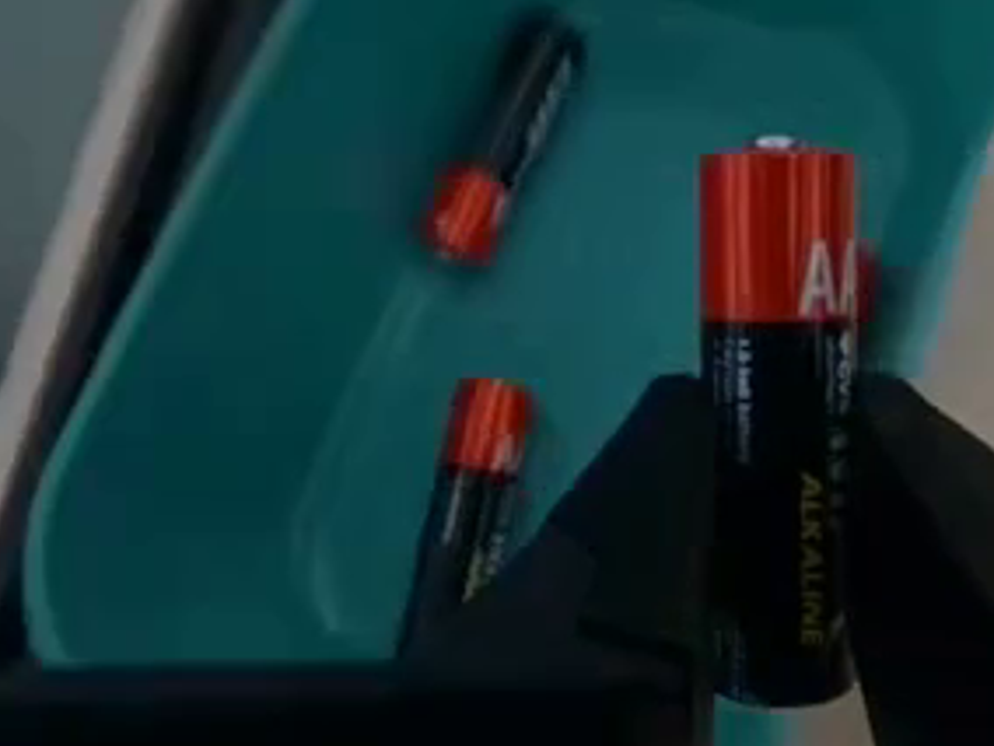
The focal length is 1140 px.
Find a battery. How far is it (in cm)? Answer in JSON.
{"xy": [778, 246], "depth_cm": 9.3}
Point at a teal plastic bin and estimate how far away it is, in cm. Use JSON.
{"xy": [785, 12], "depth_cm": 20.6}
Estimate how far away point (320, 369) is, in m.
0.190
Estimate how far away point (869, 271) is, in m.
0.193
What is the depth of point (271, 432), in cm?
18.1
